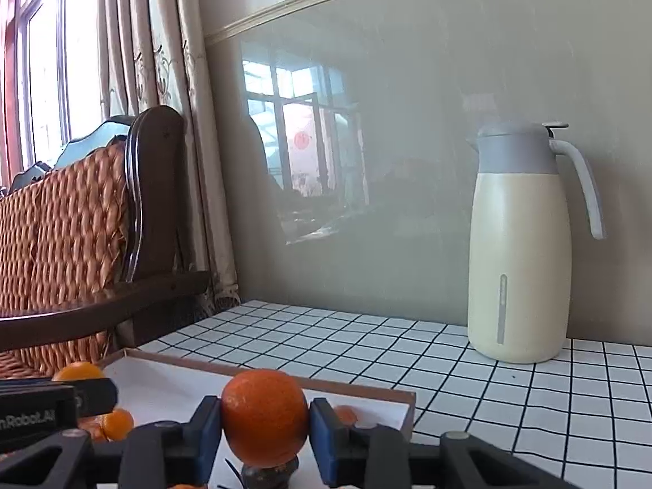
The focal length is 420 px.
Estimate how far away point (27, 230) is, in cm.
109.9
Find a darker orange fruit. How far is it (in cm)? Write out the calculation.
Position in the image: (264, 407)
Edge pixels: (263, 369), (266, 467)
Apparent size = sqrt((266 - 263)**2 + (467 - 369)**2) = 98 px
Actual size ~ 3.3 cm
Distance from the camera = focal length * actual size / apparent size = 420 * 3.3 / 98 = 14.1 cm
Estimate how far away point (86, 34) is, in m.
1.201
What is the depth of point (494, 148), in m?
0.397
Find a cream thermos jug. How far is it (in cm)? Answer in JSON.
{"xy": [519, 273], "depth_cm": 40.1}
